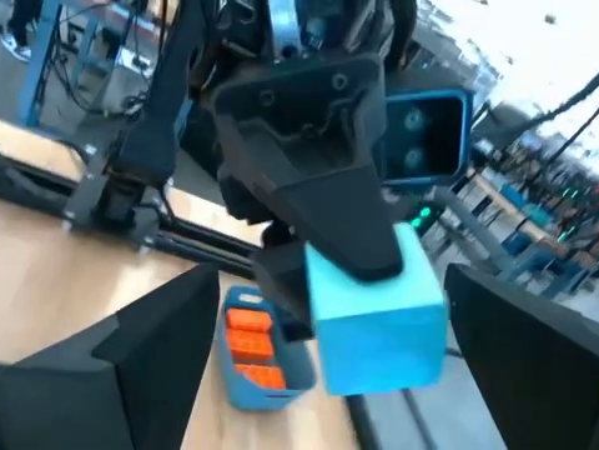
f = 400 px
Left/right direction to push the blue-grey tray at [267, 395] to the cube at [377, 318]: right.
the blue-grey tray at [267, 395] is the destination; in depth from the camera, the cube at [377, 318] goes farther
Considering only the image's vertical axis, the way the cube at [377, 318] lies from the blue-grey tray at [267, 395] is up.
